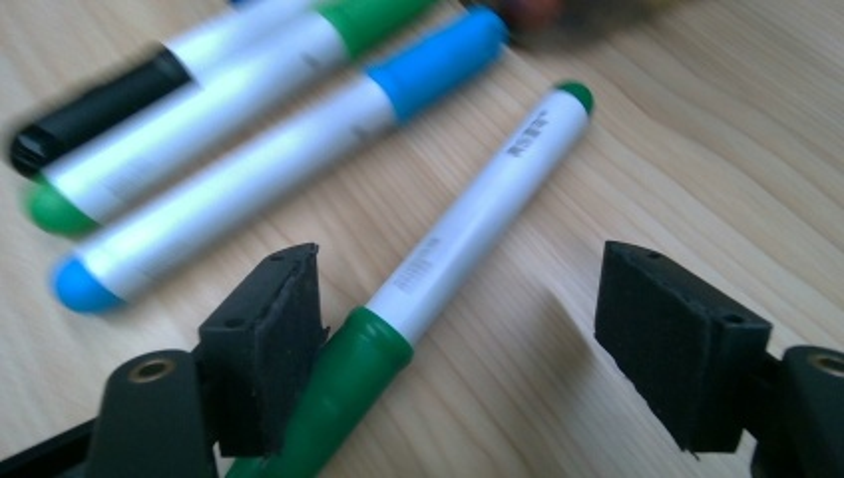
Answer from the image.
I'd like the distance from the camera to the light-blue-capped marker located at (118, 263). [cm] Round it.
10 cm.
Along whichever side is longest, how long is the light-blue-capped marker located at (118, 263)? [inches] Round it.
5 in.
